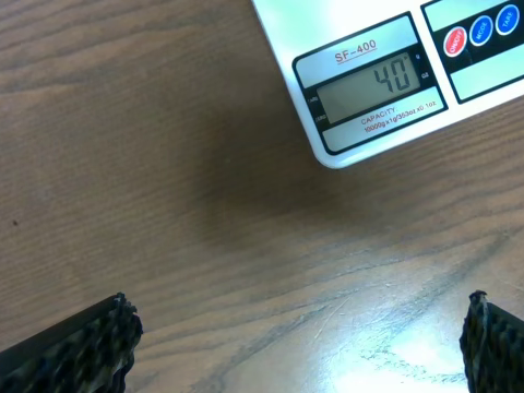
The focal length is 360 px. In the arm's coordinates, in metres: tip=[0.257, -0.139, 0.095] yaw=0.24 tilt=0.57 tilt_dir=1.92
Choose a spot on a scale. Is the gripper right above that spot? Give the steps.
Scale: pixel (399, 66)
Where the gripper would land: (313, 277)
Gap right in the picture ≈ 0.045 m
Gap up in the picture ≈ 0.112 m
Picture right, in the arm's axes = (cos(yaw), sin(yaw)) = (cos(0.24), sin(0.24)) = (0.971, 0.238)
Picture up, in the arm's axes = (-sin(yaw), cos(yaw)) = (-0.238, 0.971)
Move = gap right * picture right + gap up * picture up = 0.045 * (0.971, 0.238) + 0.112 * (-0.238, 0.971) = (0.017, 0.119) m
New position = tip + move = (0.257, -0.139) + (0.017, 0.119) = (0.274, -0.020) m
Distance to move = sqrt(0.017^2 + 0.119^2) = 0.120 m
Lined up (within 0.02 m)? 0.120 >= 0.02, so no
